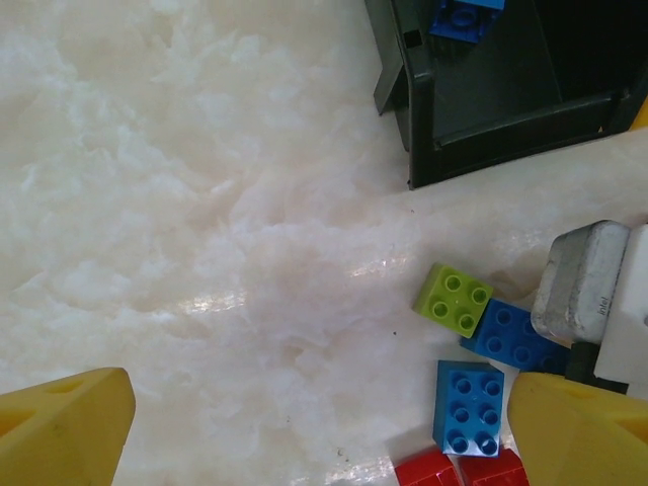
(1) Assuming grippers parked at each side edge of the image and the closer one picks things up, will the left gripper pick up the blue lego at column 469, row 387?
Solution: No
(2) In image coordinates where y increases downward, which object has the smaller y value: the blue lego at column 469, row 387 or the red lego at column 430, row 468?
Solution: The blue lego
